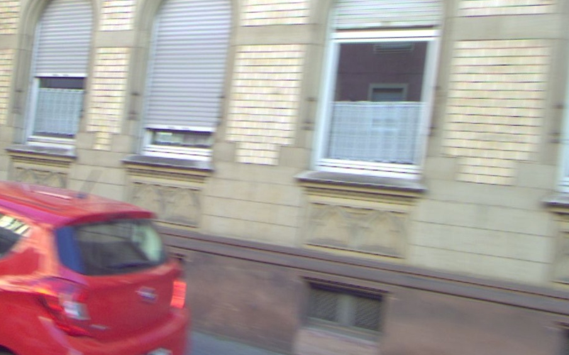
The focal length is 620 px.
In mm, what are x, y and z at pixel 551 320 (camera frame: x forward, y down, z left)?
(5583, 1160, -2185)

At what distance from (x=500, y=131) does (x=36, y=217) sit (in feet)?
13.8

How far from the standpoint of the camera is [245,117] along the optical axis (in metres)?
6.87

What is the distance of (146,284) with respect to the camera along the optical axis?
12.8 ft

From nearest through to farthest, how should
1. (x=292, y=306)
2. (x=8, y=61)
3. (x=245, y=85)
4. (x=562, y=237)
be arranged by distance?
1. (x=562, y=237)
2. (x=292, y=306)
3. (x=245, y=85)
4. (x=8, y=61)

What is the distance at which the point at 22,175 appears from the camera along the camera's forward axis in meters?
8.05

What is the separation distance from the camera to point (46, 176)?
7915mm

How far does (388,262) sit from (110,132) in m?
3.65

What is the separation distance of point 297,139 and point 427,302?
79.3 inches

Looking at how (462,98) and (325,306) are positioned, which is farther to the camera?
(325,306)

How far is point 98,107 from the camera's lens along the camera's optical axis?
762 centimetres

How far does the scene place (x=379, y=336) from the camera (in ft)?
20.5

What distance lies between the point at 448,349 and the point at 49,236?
3.84m

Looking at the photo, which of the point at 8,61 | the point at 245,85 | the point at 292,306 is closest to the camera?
the point at 292,306

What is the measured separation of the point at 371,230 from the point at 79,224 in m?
3.43

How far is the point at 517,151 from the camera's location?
589cm

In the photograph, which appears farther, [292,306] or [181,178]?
[181,178]

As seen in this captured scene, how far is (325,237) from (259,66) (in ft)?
6.26

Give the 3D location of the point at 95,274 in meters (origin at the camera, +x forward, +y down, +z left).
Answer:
(3.54, 0.55, 1.12)

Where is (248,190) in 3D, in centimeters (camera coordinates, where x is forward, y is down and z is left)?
(678, 14, 41)

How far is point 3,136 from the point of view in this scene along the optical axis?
8.21 metres

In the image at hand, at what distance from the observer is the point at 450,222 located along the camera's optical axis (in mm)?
6035
